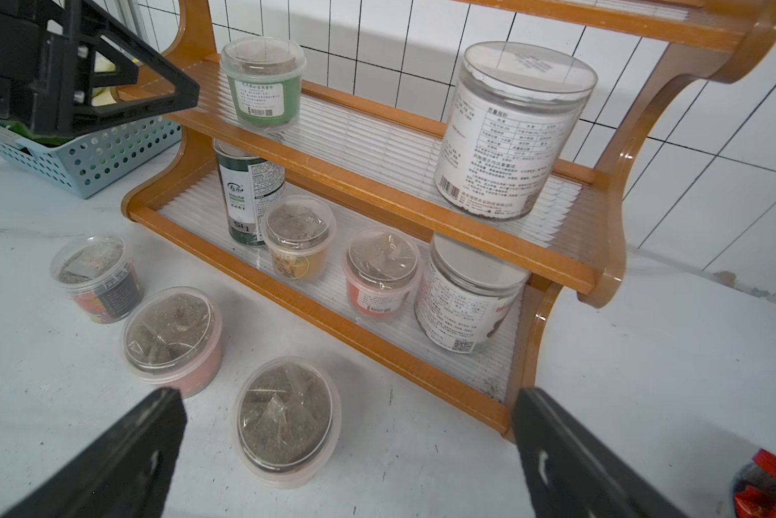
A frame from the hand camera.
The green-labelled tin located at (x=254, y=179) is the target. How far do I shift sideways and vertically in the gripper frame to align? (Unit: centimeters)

10.1 centimeters to the left, 4.8 centimeters down.

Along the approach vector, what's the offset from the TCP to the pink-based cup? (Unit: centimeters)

15.3 centimeters.

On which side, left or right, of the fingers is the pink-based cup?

Left.

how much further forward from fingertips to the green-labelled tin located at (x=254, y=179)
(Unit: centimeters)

27.3 centimeters.

